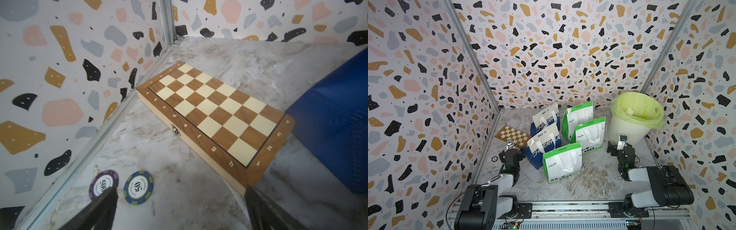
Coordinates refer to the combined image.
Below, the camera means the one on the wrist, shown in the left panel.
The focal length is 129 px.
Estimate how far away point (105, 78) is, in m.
0.30
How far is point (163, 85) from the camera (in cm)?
24.7
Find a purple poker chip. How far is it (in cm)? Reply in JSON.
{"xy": [103, 184], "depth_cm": 18.1}
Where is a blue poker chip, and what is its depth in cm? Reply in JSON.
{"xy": [138, 187], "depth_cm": 17.3}
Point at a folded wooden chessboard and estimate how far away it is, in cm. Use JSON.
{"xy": [215, 113], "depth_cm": 19.4}
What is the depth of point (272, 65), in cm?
29.8
